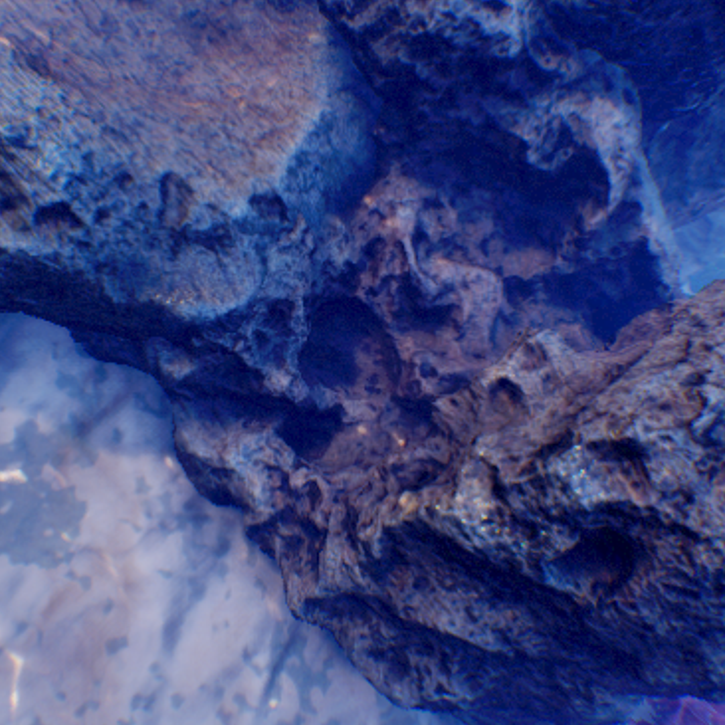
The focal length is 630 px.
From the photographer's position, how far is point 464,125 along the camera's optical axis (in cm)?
434

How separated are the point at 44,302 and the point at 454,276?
2796 mm

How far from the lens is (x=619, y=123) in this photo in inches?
173

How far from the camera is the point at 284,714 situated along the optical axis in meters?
4.44

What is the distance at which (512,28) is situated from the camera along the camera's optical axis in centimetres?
387

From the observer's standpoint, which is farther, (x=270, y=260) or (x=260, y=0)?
(x=260, y=0)

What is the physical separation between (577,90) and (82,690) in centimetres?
507

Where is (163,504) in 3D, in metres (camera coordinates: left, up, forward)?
(1.46, -1.02, 4.57)

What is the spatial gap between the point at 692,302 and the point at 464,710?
2.92 m

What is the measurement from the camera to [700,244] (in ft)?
30.2

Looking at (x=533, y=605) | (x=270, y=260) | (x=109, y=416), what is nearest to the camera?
(x=533, y=605)

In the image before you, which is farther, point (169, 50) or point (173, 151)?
point (169, 50)

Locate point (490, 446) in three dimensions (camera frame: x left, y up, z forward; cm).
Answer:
(-64, -42, 337)

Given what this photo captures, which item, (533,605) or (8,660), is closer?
(533,605)

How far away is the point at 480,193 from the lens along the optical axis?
188 inches

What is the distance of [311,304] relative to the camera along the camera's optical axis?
4556 mm

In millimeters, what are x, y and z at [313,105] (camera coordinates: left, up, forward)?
(350, 1805, 4315)

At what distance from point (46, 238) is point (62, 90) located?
2.98 ft

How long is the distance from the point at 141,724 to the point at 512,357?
10.7ft

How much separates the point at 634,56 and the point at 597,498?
299 centimetres

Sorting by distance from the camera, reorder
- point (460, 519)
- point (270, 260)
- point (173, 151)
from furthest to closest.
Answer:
1. point (270, 260)
2. point (173, 151)
3. point (460, 519)

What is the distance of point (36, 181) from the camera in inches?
132

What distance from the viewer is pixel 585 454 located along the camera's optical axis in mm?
3094
